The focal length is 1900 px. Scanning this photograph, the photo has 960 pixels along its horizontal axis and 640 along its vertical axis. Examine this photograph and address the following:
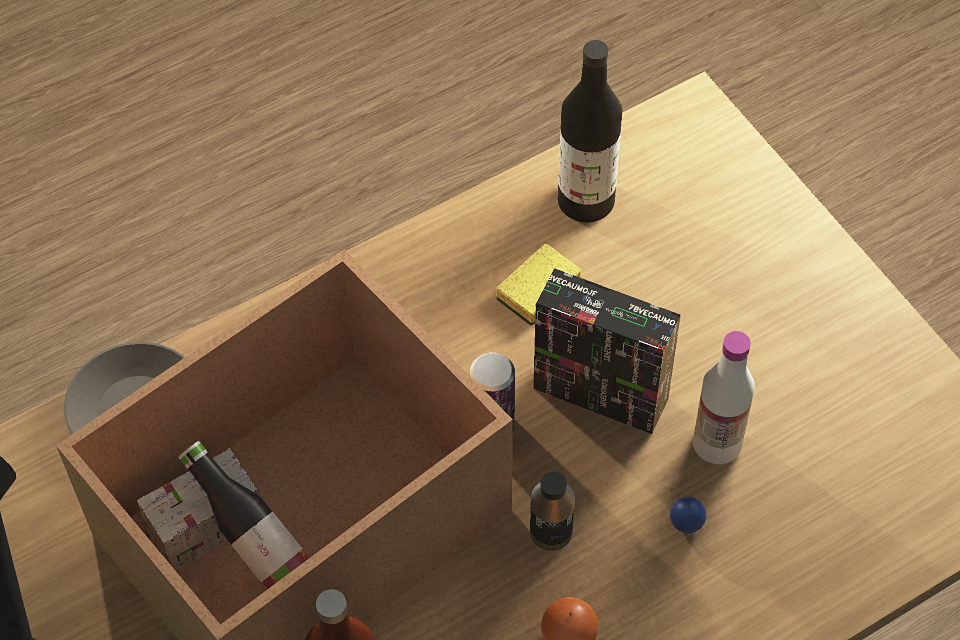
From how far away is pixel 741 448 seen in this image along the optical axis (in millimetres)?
2318

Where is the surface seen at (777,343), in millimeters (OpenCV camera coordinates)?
(375, 30, 2399)

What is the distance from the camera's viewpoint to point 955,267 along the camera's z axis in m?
3.392

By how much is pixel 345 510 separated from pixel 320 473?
0.060 meters

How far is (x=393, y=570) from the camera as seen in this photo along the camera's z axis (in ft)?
7.053

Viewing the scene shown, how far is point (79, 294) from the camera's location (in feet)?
11.086

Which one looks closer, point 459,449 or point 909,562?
point 459,449

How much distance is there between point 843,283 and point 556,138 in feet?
3.915

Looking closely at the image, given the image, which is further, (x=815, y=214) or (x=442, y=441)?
(x=815, y=214)

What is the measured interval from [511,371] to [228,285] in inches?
49.80

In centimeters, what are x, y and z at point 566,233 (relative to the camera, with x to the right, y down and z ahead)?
(11.3, -11.3, 249.3)

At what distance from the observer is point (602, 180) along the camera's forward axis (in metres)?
2.431

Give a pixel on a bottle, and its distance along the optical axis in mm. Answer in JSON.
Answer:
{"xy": [725, 403], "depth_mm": 2188}

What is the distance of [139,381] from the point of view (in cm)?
237.3

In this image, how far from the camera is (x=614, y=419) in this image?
234.0 cm

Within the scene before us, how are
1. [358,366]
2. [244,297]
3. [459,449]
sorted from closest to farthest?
[459,449]
[358,366]
[244,297]

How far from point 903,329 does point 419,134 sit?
137.5 centimetres

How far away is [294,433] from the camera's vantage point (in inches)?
91.82

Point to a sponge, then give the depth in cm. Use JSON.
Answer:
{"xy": [532, 281], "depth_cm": 242.2}
